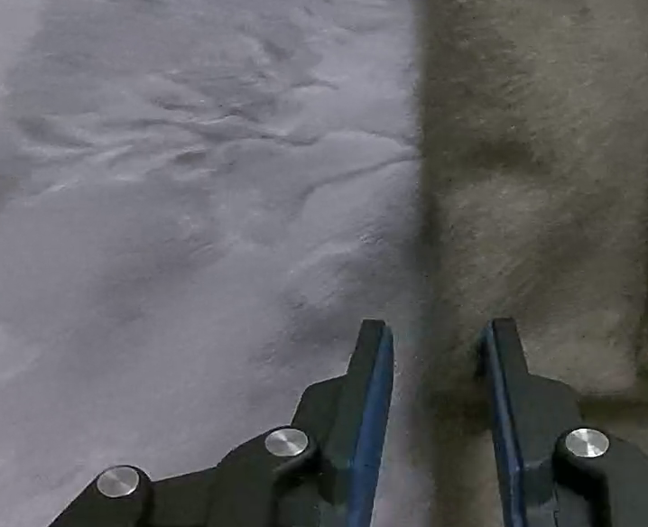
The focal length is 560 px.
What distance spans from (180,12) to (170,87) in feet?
0.08

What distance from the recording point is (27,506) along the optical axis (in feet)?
0.44

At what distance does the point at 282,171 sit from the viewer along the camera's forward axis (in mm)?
150

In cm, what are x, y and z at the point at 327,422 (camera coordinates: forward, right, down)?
(9.2, 0.0, 2.7)

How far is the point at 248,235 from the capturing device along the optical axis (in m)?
0.15

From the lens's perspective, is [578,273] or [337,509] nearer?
[337,509]

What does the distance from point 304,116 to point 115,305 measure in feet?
0.24

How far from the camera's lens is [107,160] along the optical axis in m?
0.15

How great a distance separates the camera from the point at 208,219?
0.15 metres

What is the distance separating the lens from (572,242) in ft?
0.43

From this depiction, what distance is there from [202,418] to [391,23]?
126 mm

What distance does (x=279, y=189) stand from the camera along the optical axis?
0.492 ft

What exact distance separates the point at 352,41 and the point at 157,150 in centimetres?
6.5

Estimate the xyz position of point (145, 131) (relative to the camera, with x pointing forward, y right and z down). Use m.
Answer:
(0.148, -0.051, -0.035)

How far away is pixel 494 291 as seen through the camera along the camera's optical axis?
128 mm

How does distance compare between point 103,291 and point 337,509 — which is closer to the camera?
point 337,509

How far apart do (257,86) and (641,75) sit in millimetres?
115

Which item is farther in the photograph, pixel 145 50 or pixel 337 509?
pixel 145 50

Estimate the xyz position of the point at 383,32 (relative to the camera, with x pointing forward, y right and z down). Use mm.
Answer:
(158, 16, -69)

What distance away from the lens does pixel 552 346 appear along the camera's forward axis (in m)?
0.13

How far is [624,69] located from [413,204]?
0.248 ft
